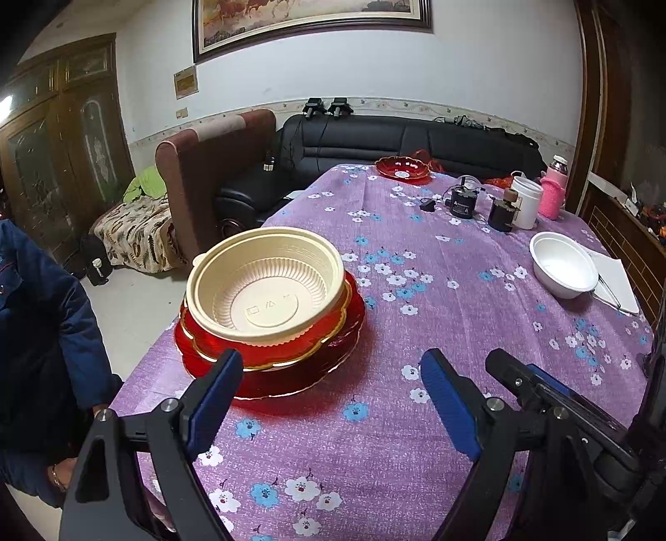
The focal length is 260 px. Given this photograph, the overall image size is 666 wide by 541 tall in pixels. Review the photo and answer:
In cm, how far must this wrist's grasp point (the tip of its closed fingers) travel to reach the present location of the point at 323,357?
7.5

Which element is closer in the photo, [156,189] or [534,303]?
[534,303]

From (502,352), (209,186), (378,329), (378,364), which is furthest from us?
(209,186)

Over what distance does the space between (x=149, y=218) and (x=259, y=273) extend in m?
1.764

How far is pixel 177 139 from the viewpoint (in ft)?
3.094

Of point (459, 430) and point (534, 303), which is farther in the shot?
point (534, 303)

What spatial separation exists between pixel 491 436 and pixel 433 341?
0.228m

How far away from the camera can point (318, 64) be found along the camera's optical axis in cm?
133.6

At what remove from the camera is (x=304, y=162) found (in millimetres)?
1543

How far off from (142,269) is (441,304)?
80.59 inches

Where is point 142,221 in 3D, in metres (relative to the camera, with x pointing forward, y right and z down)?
(1.434, -1.363, -0.420)

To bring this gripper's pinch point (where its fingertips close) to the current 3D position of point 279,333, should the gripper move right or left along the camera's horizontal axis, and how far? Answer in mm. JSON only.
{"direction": "left", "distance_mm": 36}

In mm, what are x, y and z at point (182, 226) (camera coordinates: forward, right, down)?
(1247, -846, -304)

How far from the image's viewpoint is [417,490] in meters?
0.147

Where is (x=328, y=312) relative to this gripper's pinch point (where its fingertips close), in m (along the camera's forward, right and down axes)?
(0.080, -0.003, -0.008)

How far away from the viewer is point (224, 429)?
0.625ft

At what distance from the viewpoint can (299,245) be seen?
272 mm

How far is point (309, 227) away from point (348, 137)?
4.117 feet

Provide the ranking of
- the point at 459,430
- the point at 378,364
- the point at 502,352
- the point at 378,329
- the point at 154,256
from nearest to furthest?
the point at 459,430, the point at 502,352, the point at 378,364, the point at 378,329, the point at 154,256

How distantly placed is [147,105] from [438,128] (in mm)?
2887

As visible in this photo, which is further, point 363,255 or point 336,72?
point 336,72

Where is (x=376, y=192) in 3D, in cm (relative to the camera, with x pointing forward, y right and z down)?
(59.7, 10.8, -21.6)

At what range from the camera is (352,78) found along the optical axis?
1367 mm

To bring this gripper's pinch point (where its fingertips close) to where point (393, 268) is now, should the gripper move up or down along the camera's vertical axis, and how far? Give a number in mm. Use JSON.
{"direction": "up", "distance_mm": 52}

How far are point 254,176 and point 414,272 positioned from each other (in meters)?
1.360

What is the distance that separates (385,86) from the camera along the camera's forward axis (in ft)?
4.429

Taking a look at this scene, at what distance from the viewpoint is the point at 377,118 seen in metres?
1.403
